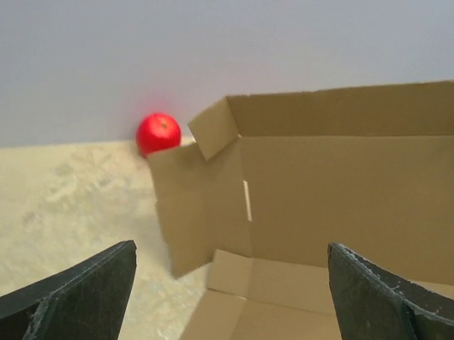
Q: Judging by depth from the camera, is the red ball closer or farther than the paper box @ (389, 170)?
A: Farther
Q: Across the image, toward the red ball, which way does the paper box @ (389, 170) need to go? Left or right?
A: Left
